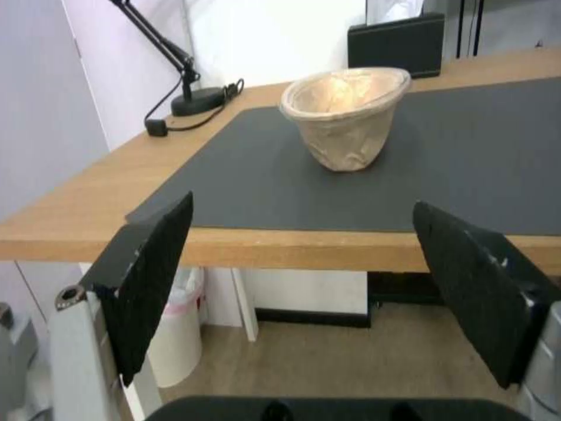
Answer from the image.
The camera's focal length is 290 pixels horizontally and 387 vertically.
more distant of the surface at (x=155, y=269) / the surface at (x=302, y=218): surface at (x=302, y=218)
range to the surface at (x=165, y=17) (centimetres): 84.5
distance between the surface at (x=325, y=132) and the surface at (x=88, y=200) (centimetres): 35.8
